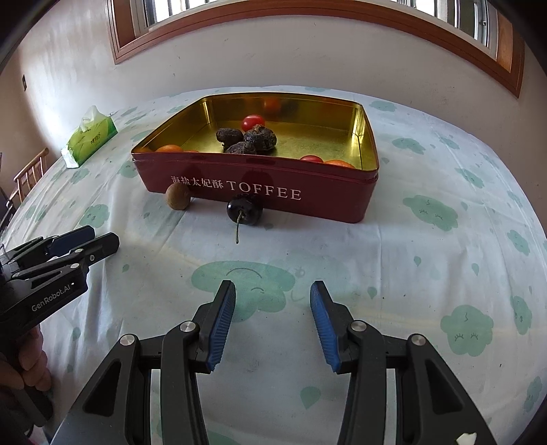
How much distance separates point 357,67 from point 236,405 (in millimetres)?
698

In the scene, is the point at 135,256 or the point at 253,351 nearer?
the point at 253,351

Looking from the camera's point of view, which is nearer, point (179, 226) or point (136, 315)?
point (136, 315)

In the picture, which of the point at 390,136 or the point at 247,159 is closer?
the point at 247,159

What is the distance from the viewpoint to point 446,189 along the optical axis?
19.1cm

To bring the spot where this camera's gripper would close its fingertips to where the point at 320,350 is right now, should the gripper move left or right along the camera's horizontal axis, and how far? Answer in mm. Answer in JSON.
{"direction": "right", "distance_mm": 27}

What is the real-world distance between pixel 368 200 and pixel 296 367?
0.420ft

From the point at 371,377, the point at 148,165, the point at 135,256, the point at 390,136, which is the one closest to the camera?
the point at 371,377

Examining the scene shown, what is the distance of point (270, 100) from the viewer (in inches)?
10.23

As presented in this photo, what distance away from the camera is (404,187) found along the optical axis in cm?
19.2

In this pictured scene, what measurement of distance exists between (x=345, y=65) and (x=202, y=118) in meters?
0.447

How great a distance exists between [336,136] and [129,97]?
3.154 ft

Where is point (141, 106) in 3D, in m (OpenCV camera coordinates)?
(-0.416, -0.400, 0.485)

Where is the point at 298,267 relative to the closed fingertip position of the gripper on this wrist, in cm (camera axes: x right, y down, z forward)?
(1.7, -1.3, 1.5)

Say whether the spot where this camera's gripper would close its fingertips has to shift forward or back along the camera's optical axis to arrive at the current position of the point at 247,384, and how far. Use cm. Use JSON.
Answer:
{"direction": "back", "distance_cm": 3.2}

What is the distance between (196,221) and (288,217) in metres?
0.079

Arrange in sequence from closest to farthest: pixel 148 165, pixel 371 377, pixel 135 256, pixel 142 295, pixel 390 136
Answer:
pixel 371 377
pixel 142 295
pixel 135 256
pixel 148 165
pixel 390 136

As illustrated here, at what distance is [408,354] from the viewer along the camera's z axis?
0.057 m

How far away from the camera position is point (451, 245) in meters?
0.144

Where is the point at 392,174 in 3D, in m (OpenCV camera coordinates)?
(0.137, -0.067, 0.206)

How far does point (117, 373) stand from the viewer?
48mm

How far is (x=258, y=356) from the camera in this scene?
0.355 feet

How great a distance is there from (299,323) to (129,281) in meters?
0.134

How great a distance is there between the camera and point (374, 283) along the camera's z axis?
13.2 cm

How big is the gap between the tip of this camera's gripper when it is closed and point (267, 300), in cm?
0.8

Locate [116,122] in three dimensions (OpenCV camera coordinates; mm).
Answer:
(-474, -334, 443)

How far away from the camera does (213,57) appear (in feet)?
1.599
